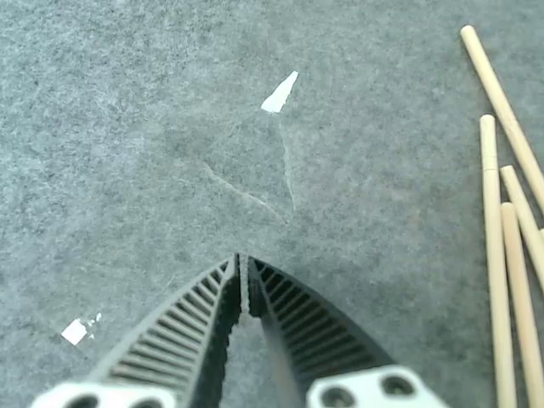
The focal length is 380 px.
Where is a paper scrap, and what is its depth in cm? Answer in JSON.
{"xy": [280, 92], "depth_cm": 17.9}
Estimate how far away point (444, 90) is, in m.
0.176
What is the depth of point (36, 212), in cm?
16.6
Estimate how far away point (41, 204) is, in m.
0.167
